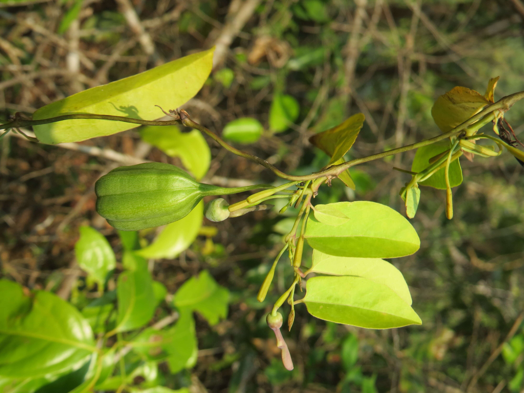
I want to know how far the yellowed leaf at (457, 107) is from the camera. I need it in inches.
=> Estimated at 5.2 inches.
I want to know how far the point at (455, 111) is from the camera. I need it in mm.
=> Approximately 133 millimeters.
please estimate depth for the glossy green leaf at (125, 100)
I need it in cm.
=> Depth: 13.4 centimeters.
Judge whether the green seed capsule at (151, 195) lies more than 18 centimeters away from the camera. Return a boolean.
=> false
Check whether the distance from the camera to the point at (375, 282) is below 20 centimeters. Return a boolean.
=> true
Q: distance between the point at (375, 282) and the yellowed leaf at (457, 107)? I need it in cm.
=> Estimated: 5.9 centimeters.
